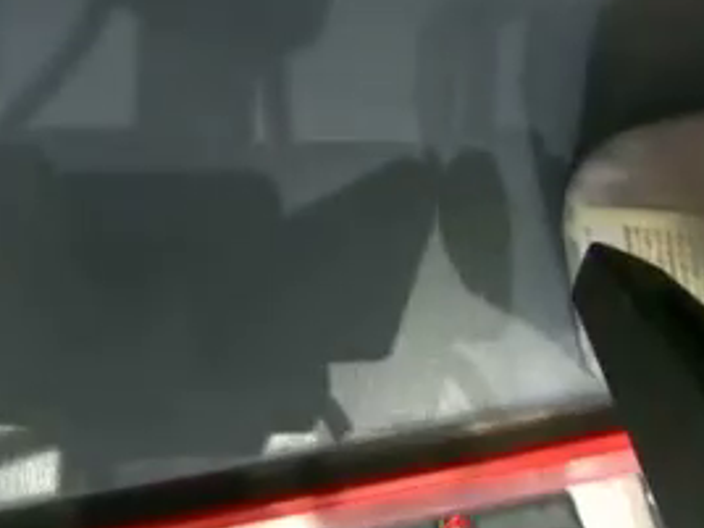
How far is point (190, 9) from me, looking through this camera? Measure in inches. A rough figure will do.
6

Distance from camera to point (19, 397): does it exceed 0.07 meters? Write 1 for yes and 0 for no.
1

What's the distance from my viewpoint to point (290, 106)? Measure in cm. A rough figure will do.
17

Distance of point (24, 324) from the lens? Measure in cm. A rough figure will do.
16

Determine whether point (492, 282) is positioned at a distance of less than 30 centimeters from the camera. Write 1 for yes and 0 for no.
1

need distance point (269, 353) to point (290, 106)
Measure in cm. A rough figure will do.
5

